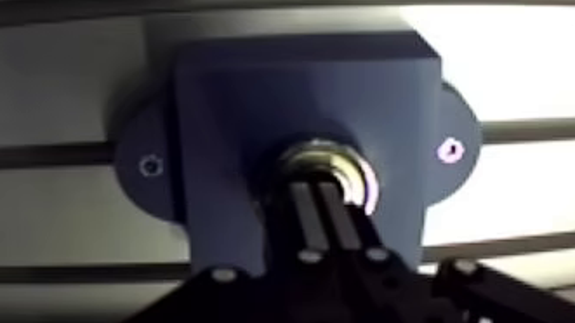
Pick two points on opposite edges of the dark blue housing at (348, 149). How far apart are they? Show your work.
True span ≈ 11.9 cm
Edges: (113, 162), (482, 142)
Span in pixels = √((482 - 113)² + (162 - 142)²) = 370 px
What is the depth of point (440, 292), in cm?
12.3
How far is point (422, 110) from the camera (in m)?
0.182
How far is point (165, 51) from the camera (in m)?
0.201
